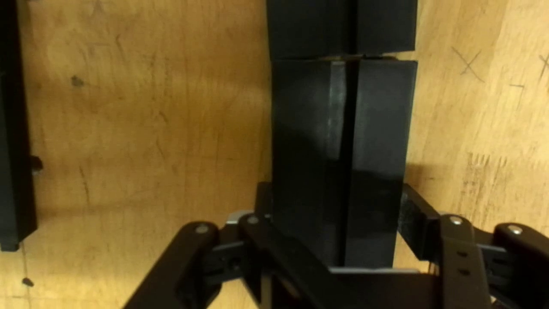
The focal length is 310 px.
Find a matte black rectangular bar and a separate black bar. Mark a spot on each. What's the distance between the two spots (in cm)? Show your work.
Matte black rectangular bar: pixel (311, 159), depth: about 14.2 cm
Separate black bar: pixel (386, 75), depth: about 13.4 cm
Difference across the image: about 4.7 cm
Depth difference = 14.2 - 13.4 = 0.8 cm
Straight-line distance = sqrt(difference across the image^2 + depth difference^2) = sqrt(4.7^2 + 0.8^2) = 4.8 cm
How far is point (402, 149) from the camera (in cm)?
14.3
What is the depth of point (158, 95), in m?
0.15
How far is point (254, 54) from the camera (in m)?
0.15
